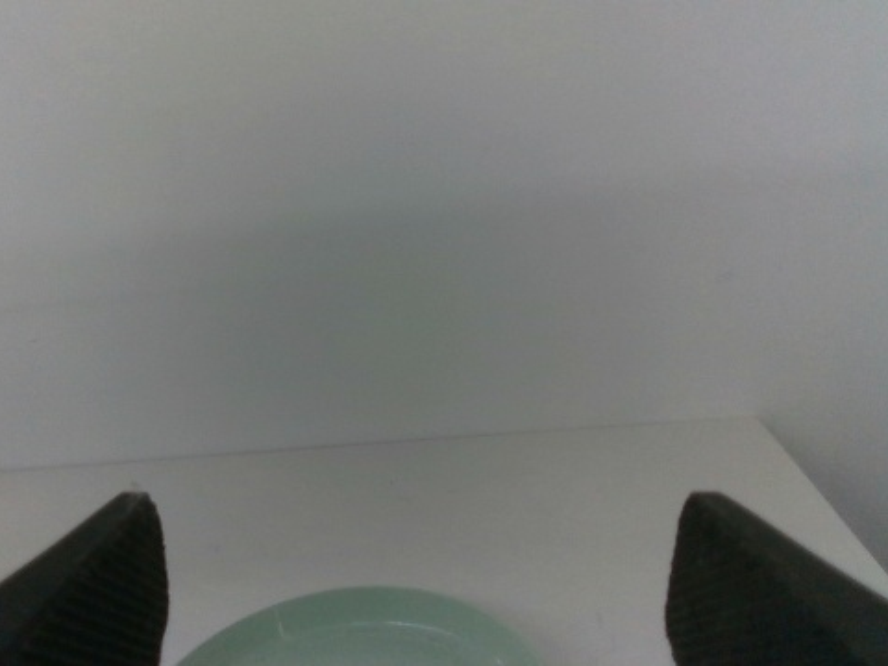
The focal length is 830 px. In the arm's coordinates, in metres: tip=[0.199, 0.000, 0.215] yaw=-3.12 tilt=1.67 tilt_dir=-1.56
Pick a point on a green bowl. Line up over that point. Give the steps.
Green bowl: pixel (345, 628)
Spot straight below the gripper: below the picture
Error right in the picture ~ -0.047 m
Error up in the picture ~ 0.281 m
Picture right, in the arm's axes = (cos(yaw), sin(yaw)) = (cos(-3.12), sin(-3.12)) = (-1.000, -0.022)
Picture up, in the arm's axes = (-sin(yaw), cos(yaw)) = (0.022, -1.000)
Move = error right * picture right + error up * picture up = -0.047 * (-1.000, -0.022) + 0.281 * (0.022, -1.000) = (0.053, -0.280) m
Goal = tip + move = (0.199, 0.000) + (0.053, -0.280) = (0.252, -0.280) m
Length of the move = sqrt(0.053**2 + (-0.280)**2) = 0.285 m
Lined up already (within 0.02 m)? 0.285 >= 0.02, so no
